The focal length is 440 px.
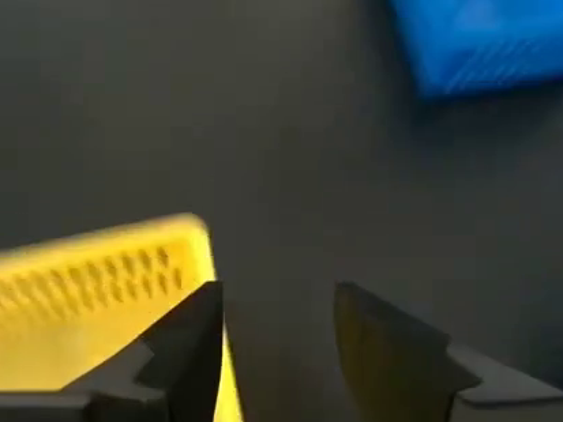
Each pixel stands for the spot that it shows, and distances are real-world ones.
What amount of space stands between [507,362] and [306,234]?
0.342ft

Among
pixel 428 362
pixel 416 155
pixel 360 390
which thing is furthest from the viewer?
pixel 416 155

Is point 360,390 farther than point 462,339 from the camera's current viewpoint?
No

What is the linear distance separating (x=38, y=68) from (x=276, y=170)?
16.0 cm

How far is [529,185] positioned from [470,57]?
0.07m

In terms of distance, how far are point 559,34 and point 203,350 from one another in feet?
0.68

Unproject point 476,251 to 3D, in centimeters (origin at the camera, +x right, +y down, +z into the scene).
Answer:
(9.1, 1.9, 21.7)

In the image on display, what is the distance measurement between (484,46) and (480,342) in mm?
128

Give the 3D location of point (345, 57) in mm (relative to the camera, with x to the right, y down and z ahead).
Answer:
(35, -87, 258)

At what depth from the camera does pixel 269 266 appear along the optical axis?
21.4cm

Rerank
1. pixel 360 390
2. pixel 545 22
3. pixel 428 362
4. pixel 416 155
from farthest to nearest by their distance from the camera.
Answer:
pixel 416 155 → pixel 545 22 → pixel 360 390 → pixel 428 362

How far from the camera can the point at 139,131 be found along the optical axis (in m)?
0.24

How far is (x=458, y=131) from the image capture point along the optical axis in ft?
0.79

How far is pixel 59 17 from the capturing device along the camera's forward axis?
271 mm

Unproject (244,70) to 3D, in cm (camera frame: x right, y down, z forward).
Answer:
(-2.2, -8.1, 25.5)

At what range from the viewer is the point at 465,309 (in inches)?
8.17

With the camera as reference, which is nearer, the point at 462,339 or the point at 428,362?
the point at 428,362

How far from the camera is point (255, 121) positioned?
0.797 ft

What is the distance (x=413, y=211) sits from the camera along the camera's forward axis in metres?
0.22

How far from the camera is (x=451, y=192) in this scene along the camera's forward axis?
0.748 ft

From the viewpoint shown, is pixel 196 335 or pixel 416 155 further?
pixel 416 155

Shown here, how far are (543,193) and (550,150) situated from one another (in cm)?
2.5

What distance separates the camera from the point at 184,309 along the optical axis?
0.279 feet
